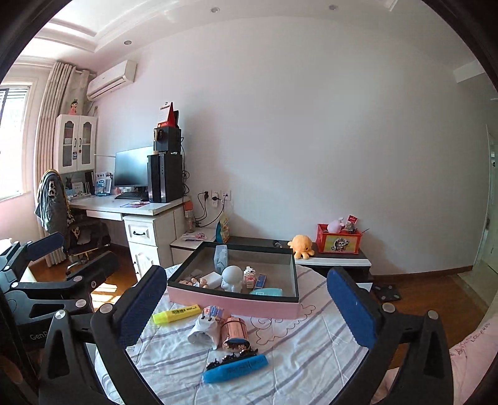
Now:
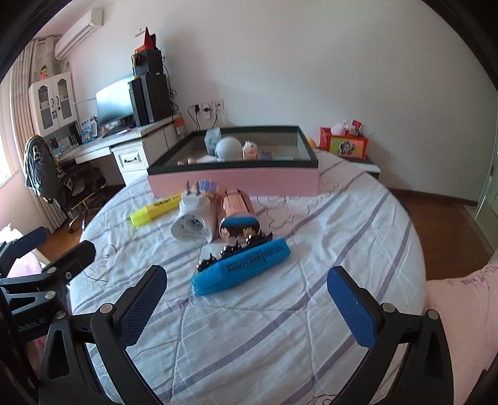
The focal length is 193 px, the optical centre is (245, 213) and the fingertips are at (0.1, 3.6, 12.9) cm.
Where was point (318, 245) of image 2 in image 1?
[288, 359]
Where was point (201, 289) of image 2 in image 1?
[208, 379]
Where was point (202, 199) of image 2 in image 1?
[212, 324]
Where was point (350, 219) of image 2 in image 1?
[316, 339]
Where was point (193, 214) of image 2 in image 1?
[205, 332]
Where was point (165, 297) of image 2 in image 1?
[183, 381]
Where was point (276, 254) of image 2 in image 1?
[258, 364]
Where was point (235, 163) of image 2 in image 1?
[237, 294]
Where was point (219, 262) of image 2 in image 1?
[221, 365]
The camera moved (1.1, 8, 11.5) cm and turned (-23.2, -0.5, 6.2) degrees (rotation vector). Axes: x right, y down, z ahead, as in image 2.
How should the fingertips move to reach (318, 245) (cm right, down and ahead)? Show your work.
Match in image 1: (288, 359)
Lens distortion: too large to triangulate
Depth ≈ 20.4 cm
Right of the camera ≈ 8.3 cm
Down from the camera ≈ 3.6 cm
From the fingertips = (right, down, depth) − fingertips = (8.3, 3.6, 20.4) − (0.1, 3.6, 12.9) = (8.2, 0.0, 7.5) cm
Would the fingertips close on that exact spot? no
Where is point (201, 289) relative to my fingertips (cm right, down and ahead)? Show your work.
Match in image 1: (208, 379)
Lens distortion: too large to triangulate
Depth ≈ 16.4 cm
Right of the camera ≈ -4.0 cm
Down from the camera ≈ 6.9 cm
From the fingertips = (right, down, depth) − fingertips = (-4.0, 6.9, 16.4) − (0.1, 3.6, 12.9) = (-4.1, 3.3, 3.5) cm
Would the fingertips close on that exact spot? no
